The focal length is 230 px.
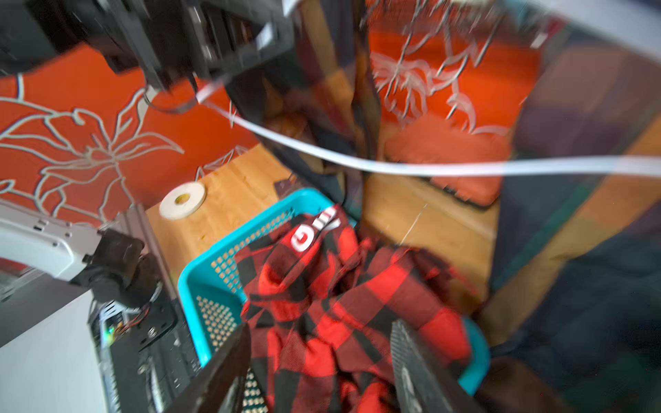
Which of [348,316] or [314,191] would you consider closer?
[348,316]

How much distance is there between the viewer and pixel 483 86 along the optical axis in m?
0.532

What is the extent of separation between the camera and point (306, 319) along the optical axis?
0.319 m

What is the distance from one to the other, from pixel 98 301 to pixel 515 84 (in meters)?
0.867

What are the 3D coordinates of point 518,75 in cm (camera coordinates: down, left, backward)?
(-24.2, -40.3, -47.7)

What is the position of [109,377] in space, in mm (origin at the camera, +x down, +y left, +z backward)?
(266, 346, -374)

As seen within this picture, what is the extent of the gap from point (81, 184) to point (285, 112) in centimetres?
56.3

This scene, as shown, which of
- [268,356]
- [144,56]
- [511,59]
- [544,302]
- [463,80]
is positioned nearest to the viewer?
[144,56]

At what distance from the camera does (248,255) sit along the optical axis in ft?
1.097

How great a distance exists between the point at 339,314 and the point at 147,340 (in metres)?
0.361

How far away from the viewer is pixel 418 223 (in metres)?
0.486

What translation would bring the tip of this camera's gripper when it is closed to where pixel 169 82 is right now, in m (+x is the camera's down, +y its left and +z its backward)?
(-0.134, 0.116, -0.078)

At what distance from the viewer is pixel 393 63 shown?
0.670 meters

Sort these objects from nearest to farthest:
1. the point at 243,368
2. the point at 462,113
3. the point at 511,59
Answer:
the point at 243,368 → the point at 511,59 → the point at 462,113

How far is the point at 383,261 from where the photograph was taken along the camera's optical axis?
0.273 m

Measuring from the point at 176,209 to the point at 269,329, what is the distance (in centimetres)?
44.8

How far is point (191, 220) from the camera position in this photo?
1.935 feet

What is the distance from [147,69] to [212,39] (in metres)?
0.050

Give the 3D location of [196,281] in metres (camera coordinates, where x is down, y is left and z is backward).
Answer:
(0.119, 0.202, -0.369)

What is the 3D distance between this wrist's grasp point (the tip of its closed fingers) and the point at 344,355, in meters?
0.210

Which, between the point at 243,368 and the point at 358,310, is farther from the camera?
the point at 358,310

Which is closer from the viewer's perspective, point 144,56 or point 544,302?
point 144,56

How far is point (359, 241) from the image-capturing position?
33.1cm

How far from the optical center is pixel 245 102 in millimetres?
346

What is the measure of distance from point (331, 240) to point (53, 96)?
0.632 m

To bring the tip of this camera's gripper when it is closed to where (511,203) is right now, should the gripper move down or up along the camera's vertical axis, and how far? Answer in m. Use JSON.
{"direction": "up", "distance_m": 0.047}

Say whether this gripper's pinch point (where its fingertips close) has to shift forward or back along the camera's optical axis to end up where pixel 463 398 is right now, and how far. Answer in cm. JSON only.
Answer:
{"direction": "back", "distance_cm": 3.5}
